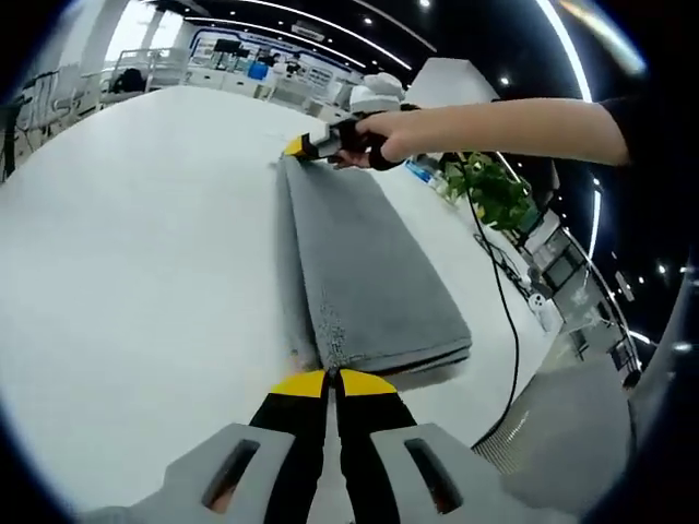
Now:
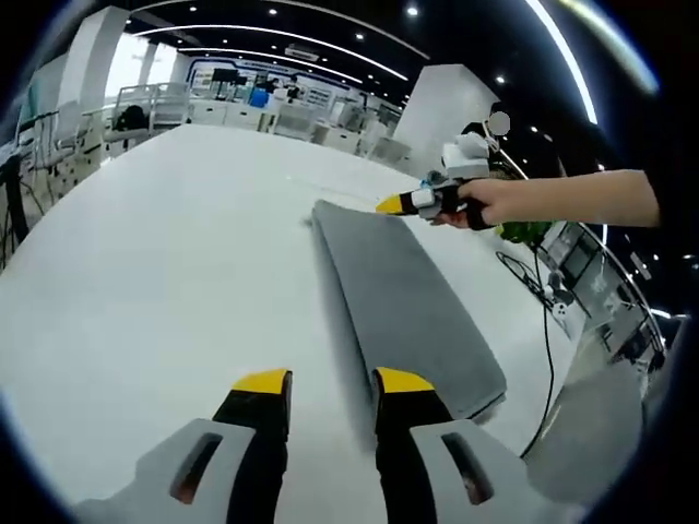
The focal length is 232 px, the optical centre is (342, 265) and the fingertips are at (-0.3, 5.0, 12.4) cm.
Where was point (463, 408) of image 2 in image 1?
[421, 348]
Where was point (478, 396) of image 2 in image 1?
[439, 341]
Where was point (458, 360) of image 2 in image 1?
[419, 311]
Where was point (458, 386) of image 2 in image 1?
[417, 331]
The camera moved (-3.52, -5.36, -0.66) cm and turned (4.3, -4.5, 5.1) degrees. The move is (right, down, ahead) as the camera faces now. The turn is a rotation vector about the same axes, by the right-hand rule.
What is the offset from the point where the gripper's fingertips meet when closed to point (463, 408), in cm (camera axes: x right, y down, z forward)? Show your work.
Match in image 1: (421, 348)
Lens distortion: too large to triangulate
Depth by eye ≈ 15.1 cm
Right of the camera ≈ 10.5 cm
Down from the camera ≈ 12.3 cm
From the fingertips = (right, down, depth) − fingertips = (10.5, 12.3, 15.1) − (-0.3, 5.0, 12.4) = (10.8, 7.3, 2.7) cm
Between the fingers? no
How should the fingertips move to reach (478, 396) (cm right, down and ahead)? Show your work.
Match in image 1: (439, 341)
Lens distortion: too large to triangulate
Depth by eye ≈ 16.4 cm
Right of the camera ≈ 12.9 cm
Down from the camera ≈ 12.4 cm
From the fingertips = (right, down, depth) − fingertips = (12.9, 12.4, 16.4) − (-0.3, 5.0, 12.4) = (13.2, 7.4, 4.0) cm
Between the fingers? no
